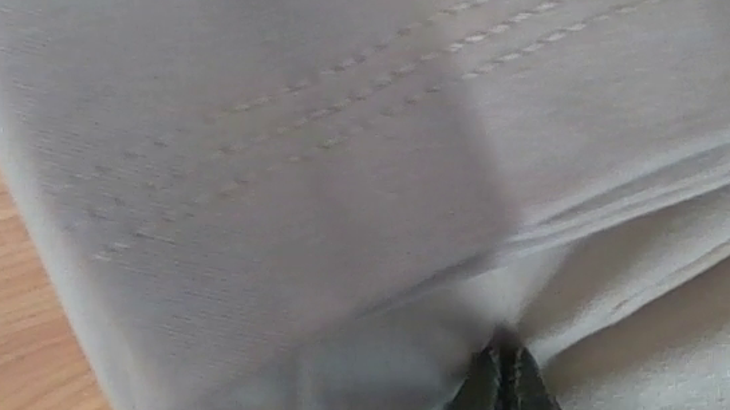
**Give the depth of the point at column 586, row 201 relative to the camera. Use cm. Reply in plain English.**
Maybe 13.5 cm.

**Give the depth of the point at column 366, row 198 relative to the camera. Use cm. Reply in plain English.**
Maybe 13.4 cm.

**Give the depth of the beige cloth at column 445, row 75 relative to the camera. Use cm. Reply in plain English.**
Maybe 12.9 cm.

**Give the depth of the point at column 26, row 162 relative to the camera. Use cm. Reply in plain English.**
Maybe 12.9 cm.

